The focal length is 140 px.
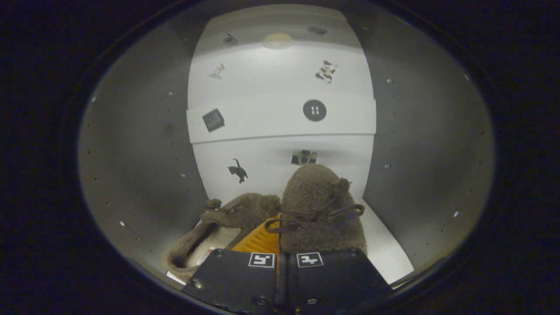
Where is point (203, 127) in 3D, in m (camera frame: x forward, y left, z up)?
(0.215, 0.143, 0.065)

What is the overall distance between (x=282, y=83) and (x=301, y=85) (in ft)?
0.098

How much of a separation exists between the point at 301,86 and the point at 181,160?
0.805 feet

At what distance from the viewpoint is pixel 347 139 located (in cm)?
22.6

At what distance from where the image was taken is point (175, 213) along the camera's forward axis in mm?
153

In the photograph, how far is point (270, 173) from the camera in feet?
0.804

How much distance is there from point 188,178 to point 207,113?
0.139m

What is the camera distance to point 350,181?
25.3cm

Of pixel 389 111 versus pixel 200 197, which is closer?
pixel 389 111

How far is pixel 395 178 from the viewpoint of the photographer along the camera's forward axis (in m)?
0.165

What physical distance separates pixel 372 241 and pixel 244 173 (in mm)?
255

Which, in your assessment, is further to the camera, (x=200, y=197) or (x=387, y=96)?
(x=200, y=197)

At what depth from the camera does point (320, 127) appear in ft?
0.720

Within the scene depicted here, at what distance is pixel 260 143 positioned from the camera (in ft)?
0.750

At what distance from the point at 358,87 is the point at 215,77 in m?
0.259

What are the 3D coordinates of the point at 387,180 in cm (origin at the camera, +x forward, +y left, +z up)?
(18.5, -17.3, -4.1)

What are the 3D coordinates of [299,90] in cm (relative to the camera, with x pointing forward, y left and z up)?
(20.1, -2.4, 12.7)

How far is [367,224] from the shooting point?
18.5 centimetres

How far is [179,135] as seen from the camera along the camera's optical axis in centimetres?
18.8

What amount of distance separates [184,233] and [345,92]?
0.388 meters
